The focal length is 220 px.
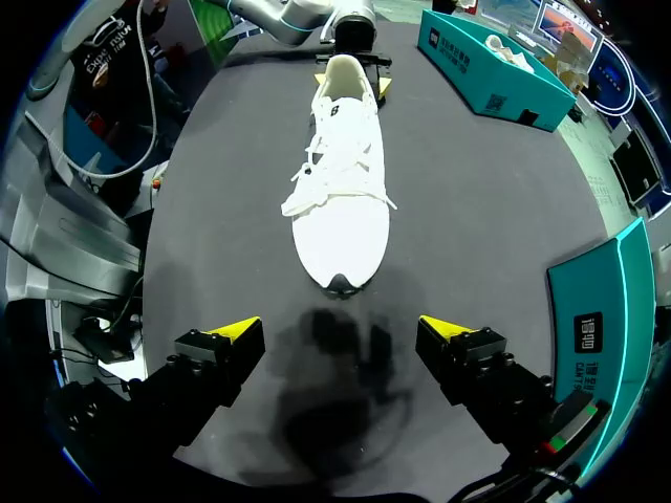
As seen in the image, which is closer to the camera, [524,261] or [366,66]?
[524,261]

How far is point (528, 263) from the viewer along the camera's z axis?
232 millimetres

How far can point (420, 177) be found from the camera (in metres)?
0.28

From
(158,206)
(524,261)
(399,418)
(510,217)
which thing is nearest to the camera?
(399,418)

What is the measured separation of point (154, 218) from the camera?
289 millimetres

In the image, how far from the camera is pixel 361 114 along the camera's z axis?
8.27 inches

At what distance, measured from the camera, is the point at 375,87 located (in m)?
0.30

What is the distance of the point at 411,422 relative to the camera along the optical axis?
0.18m

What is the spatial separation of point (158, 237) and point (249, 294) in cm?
20.5

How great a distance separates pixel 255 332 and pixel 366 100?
0.815 ft

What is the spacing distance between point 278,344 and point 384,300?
0.13m

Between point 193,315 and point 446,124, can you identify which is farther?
point 446,124

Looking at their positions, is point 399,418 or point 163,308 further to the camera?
point 163,308

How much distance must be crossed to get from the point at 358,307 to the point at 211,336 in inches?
6.95

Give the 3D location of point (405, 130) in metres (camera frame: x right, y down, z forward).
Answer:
(0.105, -0.177, 0.315)

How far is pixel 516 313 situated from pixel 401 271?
0.18m

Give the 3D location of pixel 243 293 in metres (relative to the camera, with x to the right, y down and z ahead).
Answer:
(-0.115, 0.063, 0.242)

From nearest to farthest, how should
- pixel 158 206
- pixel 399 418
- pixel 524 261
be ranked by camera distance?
pixel 399 418
pixel 524 261
pixel 158 206

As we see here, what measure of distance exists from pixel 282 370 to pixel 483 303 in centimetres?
24.9

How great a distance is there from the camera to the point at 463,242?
0.817 ft

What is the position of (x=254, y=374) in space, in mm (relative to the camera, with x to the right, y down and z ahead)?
(-99, 154, 208)

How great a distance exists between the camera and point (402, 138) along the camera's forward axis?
30.8 cm

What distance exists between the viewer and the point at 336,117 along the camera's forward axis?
211 mm
